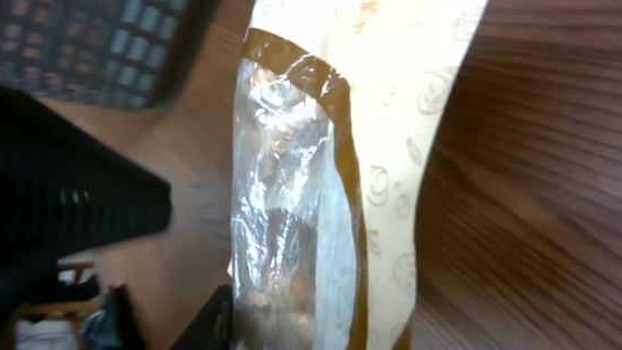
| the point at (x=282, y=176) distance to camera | 7.9 cm |
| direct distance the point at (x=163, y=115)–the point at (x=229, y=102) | 15.8 cm |
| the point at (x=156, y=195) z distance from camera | 14.9 cm |
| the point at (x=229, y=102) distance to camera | 39.0 cm |
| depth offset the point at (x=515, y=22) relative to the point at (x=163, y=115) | -28.6 cm |
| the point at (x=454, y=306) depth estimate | 20.4 cm |
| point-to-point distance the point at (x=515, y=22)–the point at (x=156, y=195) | 21.4 cm |
